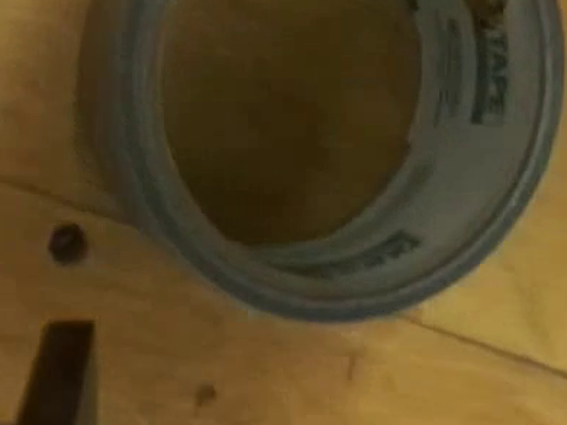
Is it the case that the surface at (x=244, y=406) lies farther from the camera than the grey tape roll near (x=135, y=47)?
Yes.

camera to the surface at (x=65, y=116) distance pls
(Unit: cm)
23.2 cm.

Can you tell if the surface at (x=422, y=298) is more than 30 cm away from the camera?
No.

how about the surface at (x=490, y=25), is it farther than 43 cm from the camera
No.

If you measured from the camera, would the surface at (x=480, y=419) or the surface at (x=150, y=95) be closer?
The surface at (x=150, y=95).

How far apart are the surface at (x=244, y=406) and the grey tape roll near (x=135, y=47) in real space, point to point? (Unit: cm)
10.4 cm.

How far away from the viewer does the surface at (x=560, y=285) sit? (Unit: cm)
27.9 cm.

